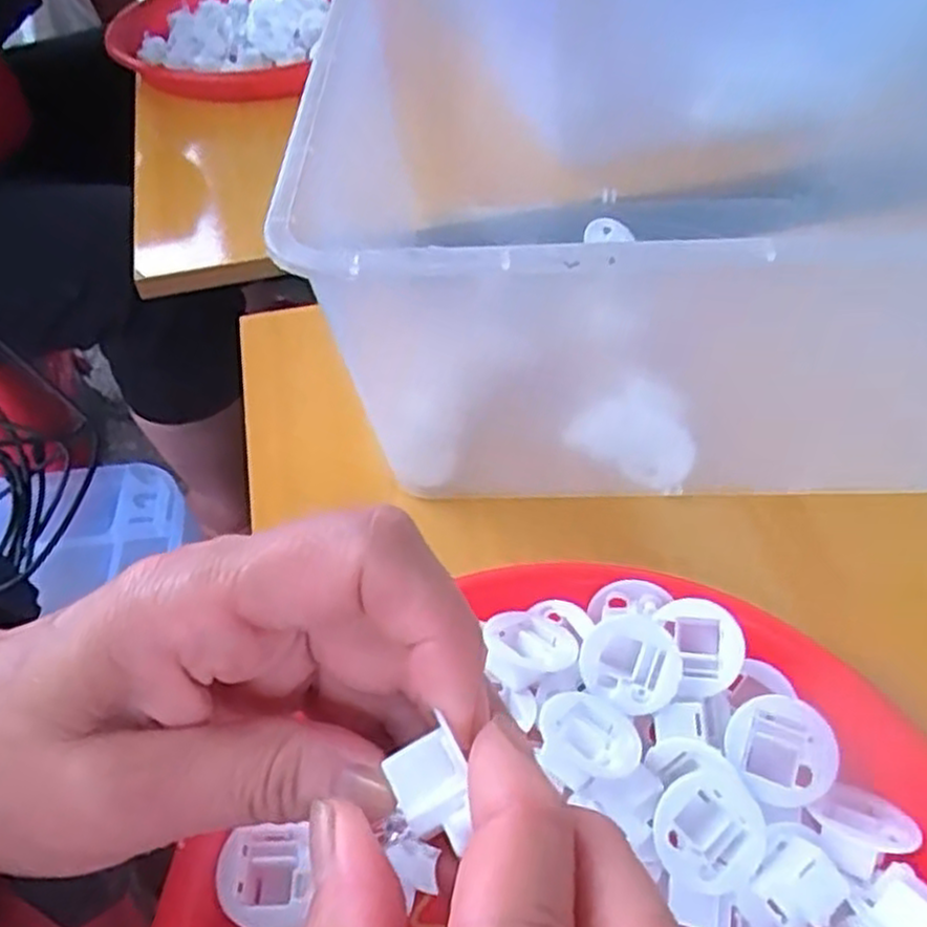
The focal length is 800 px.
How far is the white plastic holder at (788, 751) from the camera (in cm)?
25.9
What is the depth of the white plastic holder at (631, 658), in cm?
27.5
